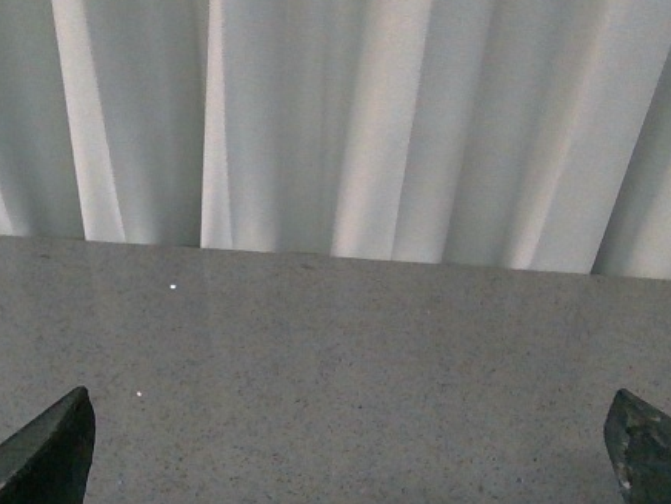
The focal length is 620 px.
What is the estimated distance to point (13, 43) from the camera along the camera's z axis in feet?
1.944

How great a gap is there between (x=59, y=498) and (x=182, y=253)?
1.994 ft

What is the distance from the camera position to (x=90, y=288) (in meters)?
0.598

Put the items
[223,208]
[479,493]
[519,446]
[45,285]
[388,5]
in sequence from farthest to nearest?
[223,208] > [45,285] > [388,5] > [519,446] > [479,493]

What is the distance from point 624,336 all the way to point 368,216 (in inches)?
10.72

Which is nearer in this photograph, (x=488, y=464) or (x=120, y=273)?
(x=488, y=464)

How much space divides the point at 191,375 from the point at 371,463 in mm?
166

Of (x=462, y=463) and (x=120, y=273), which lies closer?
(x=462, y=463)

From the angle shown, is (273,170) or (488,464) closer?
(488,464)

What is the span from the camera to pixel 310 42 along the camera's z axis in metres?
0.595

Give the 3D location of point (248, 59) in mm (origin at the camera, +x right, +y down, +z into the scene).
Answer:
(-80, -176, 567)

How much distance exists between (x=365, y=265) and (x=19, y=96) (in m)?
0.407

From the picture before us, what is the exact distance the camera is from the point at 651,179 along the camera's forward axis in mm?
651

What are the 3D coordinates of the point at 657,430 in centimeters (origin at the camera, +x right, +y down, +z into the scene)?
(4.6, 2.5, 8.9)

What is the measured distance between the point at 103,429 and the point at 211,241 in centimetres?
29.1

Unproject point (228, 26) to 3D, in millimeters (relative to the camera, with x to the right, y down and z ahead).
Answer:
(-95, -198, 545)

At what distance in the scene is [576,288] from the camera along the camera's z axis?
66.1cm

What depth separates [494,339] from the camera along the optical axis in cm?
57.2

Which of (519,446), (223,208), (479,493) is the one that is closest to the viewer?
(479,493)

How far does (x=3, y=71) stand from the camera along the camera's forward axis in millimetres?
601

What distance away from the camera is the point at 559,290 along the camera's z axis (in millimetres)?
658

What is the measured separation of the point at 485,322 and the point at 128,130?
401 mm

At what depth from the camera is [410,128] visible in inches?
23.76
